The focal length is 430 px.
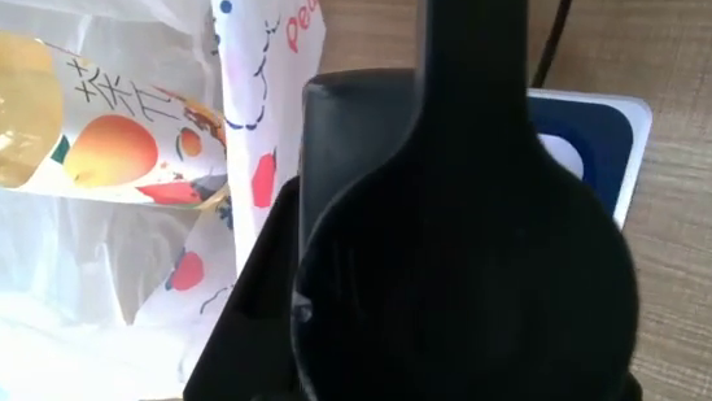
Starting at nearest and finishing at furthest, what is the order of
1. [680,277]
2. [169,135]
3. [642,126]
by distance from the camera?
[642,126] → [680,277] → [169,135]

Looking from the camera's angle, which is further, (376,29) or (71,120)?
(376,29)

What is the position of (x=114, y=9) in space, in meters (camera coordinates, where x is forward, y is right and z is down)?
(0.253, -0.146, -0.116)

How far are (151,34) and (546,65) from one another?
0.237 meters

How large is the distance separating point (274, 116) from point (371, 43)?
83 millimetres

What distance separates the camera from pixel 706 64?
0.179 metres

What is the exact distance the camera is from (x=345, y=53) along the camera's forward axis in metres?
0.257

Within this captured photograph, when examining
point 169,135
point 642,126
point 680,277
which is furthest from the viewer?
point 169,135

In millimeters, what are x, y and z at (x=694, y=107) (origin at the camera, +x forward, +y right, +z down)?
(179, 139, -38)

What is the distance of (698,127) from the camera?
0.177m

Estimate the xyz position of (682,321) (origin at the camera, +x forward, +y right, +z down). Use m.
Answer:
(0.171, 0.130, 0.048)

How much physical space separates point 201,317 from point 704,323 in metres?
0.243

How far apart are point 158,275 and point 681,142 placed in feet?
0.957

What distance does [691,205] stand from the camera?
0.574 feet

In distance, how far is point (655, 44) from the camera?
18.7 cm

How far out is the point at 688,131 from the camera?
0.178 metres

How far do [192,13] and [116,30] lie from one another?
0.156ft

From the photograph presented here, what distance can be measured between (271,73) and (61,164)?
103mm

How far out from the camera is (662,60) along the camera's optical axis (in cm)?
18.6

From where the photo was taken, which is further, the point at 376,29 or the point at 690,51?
the point at 376,29

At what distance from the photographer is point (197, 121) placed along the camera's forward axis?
0.806 ft

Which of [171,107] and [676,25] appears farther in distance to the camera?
[171,107]

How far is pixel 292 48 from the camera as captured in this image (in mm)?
219
